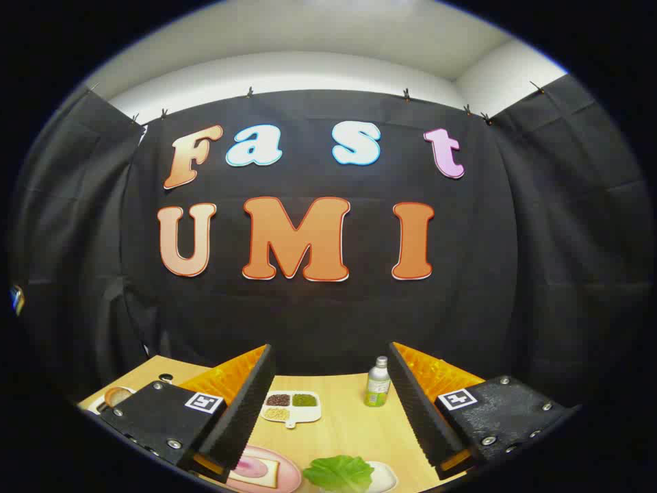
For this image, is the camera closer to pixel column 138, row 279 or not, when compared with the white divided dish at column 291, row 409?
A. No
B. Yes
A
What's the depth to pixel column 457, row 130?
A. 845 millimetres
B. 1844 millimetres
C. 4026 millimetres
A
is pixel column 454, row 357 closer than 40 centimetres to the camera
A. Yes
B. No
B
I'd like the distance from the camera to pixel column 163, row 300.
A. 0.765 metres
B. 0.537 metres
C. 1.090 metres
A
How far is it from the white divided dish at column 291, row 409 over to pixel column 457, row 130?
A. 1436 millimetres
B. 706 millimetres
A
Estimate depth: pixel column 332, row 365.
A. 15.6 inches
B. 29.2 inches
B
